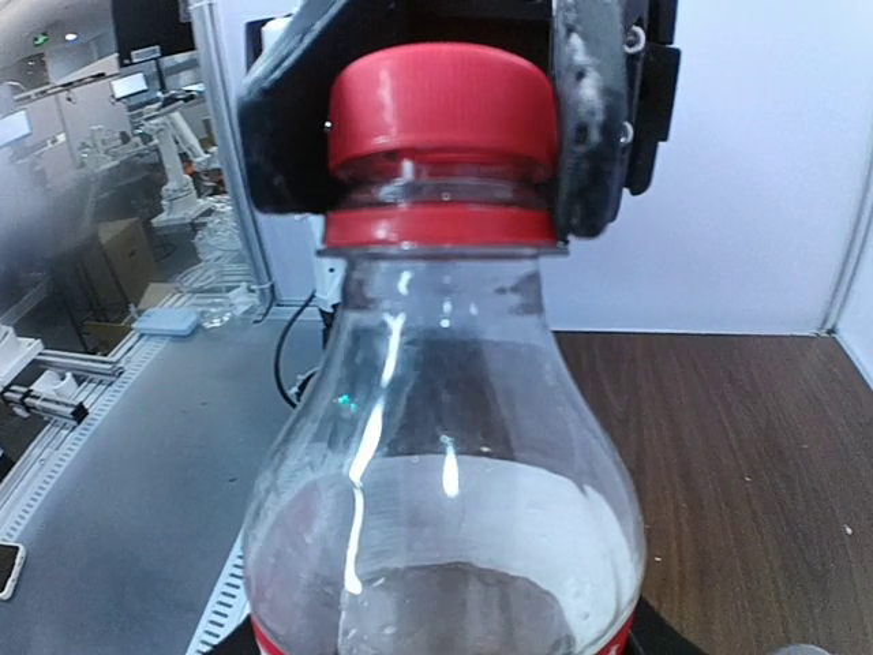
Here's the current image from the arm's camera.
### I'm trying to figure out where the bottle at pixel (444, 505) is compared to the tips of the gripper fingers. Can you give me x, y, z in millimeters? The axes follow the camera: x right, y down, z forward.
(-2, -30, -34)

